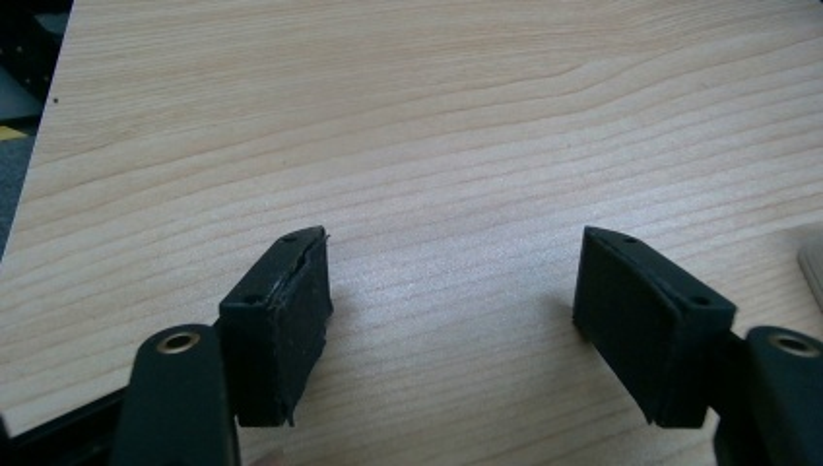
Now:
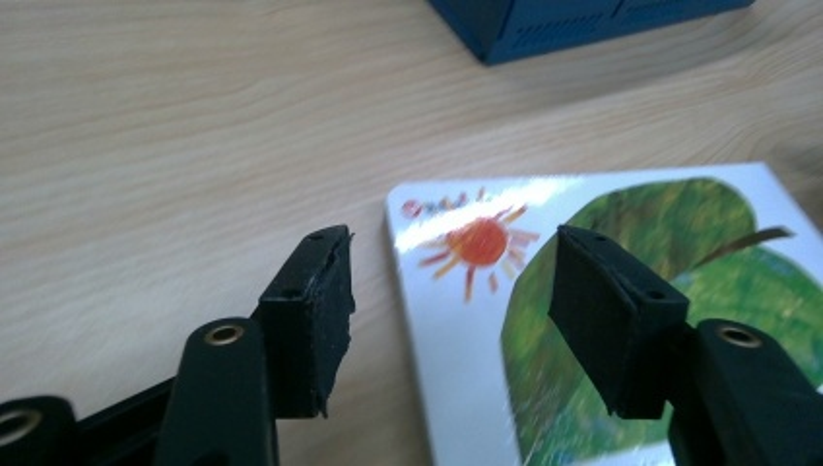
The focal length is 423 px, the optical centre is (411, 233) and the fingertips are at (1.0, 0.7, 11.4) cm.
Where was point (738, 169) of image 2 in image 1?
out of view
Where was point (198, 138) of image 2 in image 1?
[530, 127]
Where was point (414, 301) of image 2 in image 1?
out of view
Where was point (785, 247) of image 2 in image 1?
out of view
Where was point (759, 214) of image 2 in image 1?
out of view
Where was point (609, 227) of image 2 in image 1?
out of view
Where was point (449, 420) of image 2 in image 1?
out of view
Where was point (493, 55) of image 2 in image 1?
out of view
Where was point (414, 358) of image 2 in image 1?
out of view
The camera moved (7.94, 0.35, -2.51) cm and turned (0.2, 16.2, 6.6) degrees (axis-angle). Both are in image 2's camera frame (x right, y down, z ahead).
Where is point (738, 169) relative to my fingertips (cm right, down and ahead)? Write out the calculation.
Same point in image 1: out of view, so can't triangulate
Estimated depth ≈ 19.0 cm
Right of the camera ≈ 14.9 cm
Down from the camera ≈ -2.9 cm
Offset = (right, down, depth) - fingertips = (14.9, -2.9, 19.0) - (1.0, 0.7, 11.4) = (13.9, -3.6, 7.6) cm
Is that point where the fingertips would close? no
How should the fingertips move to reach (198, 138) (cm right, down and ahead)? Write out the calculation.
Same point in image 1: (530, 127)
Lens distortion: small
With the camera's turn undone = (530, 127) rotated by (-0.2, -16.2, -6.6) degrees = (395, 126)
Parallax in x = 395 - 198 = 197 px
Pixels from centre = 395 - 411 = -16 px
Depth = (focal length * move right - pixels from centre * move ahead) / parallax = (423 * 7.94 - (-16) * (-2.51)) / 197 = (3358.62 - 40.16) / 197 = 3318.46 / 197 = 16.8 cm
Right of the camera = (x - centre x) * depth / focal length = (198 - 411) * 16.8 / 423 = -8.5 cm
Down from the camera = (y - centre y) * depth / focal length = (138 - 233) * 16.8 / 423 = -3.8 cm
Offset = (right, down, depth) - fingertips = (-8.5, -3.8, 16.8) - (1.0, 0.7, 11.4) = (-9.5, -4.5, 5.4) cm
Is that point where the fingertips would close? no
